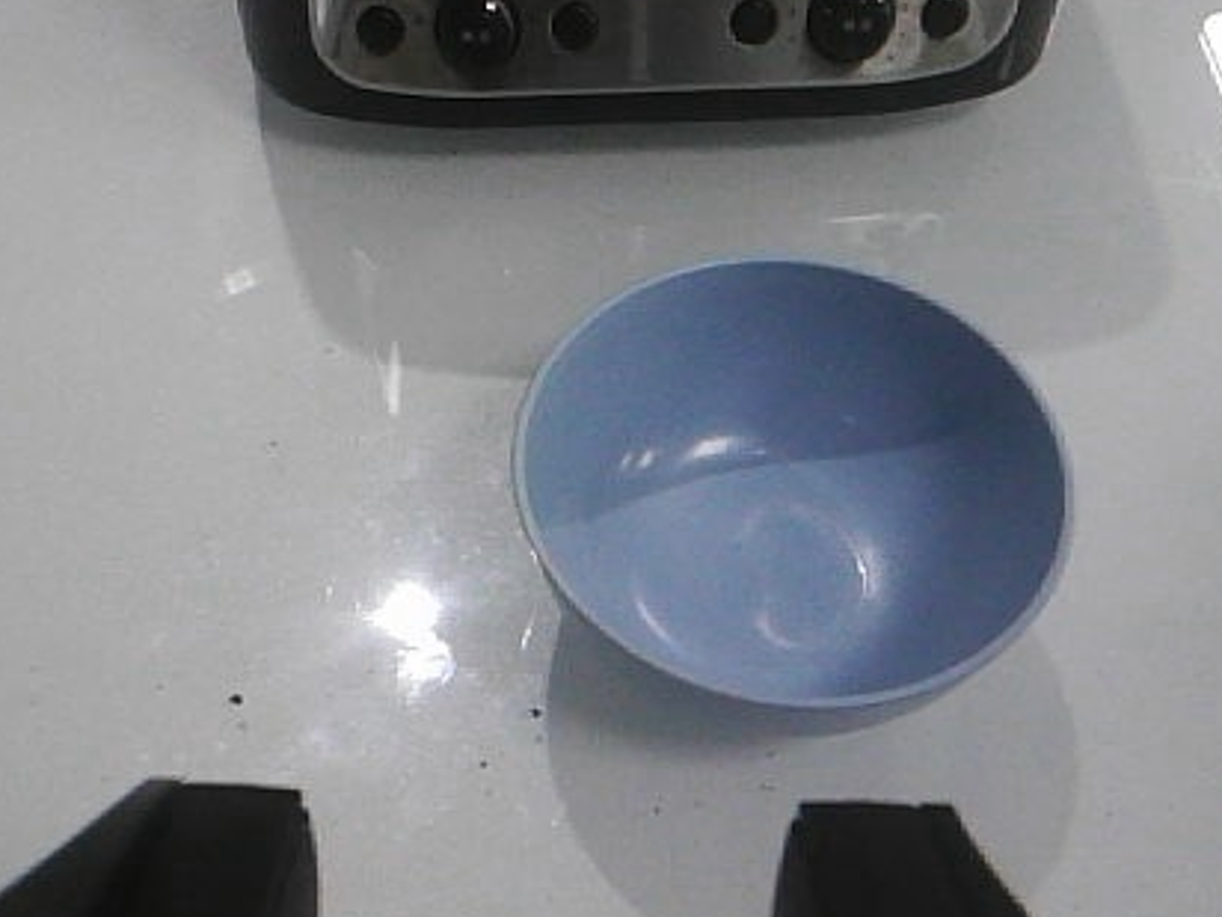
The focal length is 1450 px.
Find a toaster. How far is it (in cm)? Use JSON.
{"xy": [464, 19], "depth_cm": 44.2}
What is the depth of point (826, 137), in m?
0.491
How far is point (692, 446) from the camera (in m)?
0.408
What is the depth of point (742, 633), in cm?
38.6
